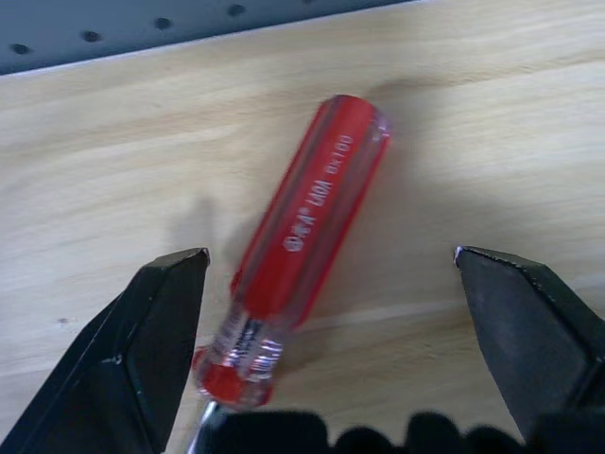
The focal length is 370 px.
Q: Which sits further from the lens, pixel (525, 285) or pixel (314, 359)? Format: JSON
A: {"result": "pixel (314, 359)"}
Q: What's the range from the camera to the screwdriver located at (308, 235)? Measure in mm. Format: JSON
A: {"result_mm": 99}
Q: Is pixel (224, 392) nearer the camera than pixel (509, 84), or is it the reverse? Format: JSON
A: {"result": "pixel (224, 392)"}
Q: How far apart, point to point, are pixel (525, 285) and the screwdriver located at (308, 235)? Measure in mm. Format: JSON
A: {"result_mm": 50}
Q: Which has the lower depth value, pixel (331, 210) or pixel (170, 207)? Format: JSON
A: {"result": "pixel (331, 210)"}
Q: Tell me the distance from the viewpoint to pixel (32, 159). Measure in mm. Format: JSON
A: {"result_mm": 129}
